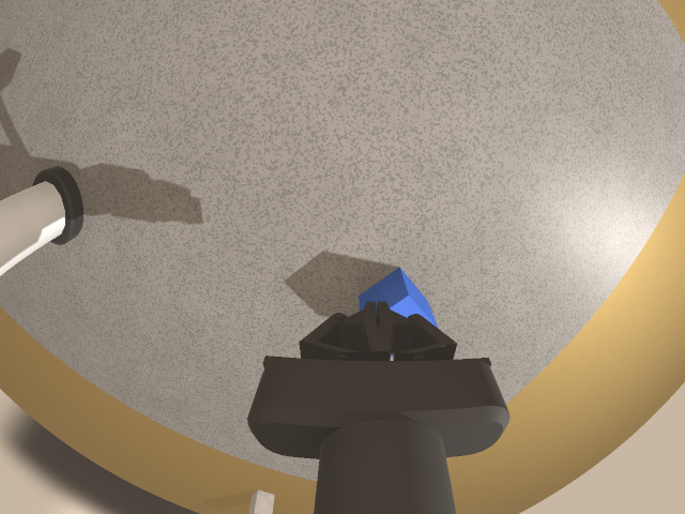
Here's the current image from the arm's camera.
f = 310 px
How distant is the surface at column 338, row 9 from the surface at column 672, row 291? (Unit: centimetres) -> 254.3
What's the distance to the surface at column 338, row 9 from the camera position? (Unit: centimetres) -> 18.8
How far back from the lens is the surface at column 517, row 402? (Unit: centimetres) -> 158.3
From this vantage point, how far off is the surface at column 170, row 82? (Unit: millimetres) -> 211
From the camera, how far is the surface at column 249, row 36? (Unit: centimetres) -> 19.7
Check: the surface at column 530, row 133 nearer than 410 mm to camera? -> Yep
